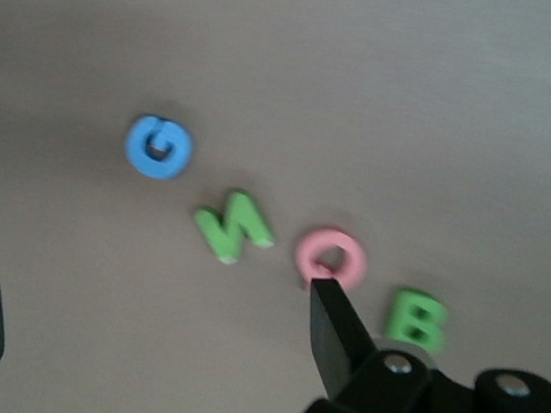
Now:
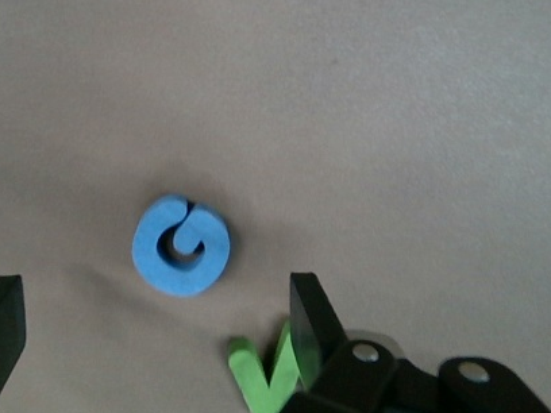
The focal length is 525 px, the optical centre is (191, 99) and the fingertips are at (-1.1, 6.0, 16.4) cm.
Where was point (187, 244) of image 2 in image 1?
[162, 145]
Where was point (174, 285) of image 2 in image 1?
[156, 171]
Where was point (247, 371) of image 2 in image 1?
[209, 225]
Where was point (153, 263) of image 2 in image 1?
[140, 158]
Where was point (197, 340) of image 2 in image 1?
[173, 206]
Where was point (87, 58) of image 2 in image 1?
[88, 35]
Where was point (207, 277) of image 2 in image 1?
[177, 165]
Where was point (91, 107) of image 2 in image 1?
[93, 66]
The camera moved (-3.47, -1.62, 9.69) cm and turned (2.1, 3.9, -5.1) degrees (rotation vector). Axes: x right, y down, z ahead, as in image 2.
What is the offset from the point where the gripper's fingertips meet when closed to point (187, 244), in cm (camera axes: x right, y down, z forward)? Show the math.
In image 1: (162, 145)
Lens distortion: small
With the camera's turn undone = (162, 145) rotated by (-2.1, -3.9, 5.1) degrees = (121, 160)
Shift in y = 160 - 244 = -84 px
Pixels from centre = 160 - 99 = 61 px
Depth = (focal length * move down - pixels from centre * move ahead) / shift = (525 * (-1.62) - 61 * 9.69) / (-84) = (-850.5 - 591.09) / (-84) = -1441.59 / (-84) = 17.2 cm
Right of the camera = (x - centre x) * depth / focal length = (187 - 191) * 17.2 / 525 = -0.1 cm
Down from the camera = (y - centre y) * depth / focal length = (244 - 99) * 17.2 / 525 = 4.8 cm
From the fingertips = (right, down, depth) - fingertips = (-0.1, 4.8, 17.2) - (-1.1, 6.0, 16.4) = (1.0, -1.2, 0.8) cm
Between the fingers? maybe
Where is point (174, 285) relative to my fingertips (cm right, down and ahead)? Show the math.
In image 1: (156, 171)
Lens distortion: small
With the camera's turn undone = (156, 171) rotated by (-2.1, -3.9, 5.1) degrees = (112, 186)
Shift in y = 186 - 285 = -99 px
Pixels from centre = 186 - 99 = 87 px
Depth = (focal length * move down - pixels from centre * move ahead) / shift = (525 * (-1.62) - 87 * 9.69) / (-99) = (-850.5 - 843.03) / (-99) = -1693.53 / (-99) = 17.1 cm
Right of the camera = (x - centre x) * depth / focal length = (174 - 191) * 17.1 / 525 = -0.6 cm
Down from the camera = (y - centre y) * depth / focal length = (285 - 99) * 17.1 / 525 = 6.1 cm
From the fingertips = (right, down, depth) - fingertips = (-0.6, 6.1, 17.1) - (-1.1, 6.0, 16.4) = (0.5, 0.1, 0.7) cm
Between the fingers? maybe
